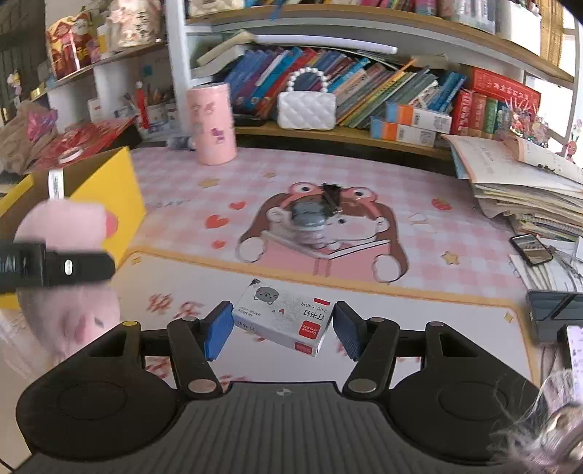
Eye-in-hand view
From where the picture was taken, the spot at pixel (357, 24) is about 46.3 cm away.
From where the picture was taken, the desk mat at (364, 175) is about 48.8 cm away.
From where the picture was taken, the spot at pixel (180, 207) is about 41.9 cm away.
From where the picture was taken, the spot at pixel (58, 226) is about 12.2 cm away.
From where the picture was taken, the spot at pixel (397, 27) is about 43.5 cm away.
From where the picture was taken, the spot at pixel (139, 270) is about 30.9 cm away.
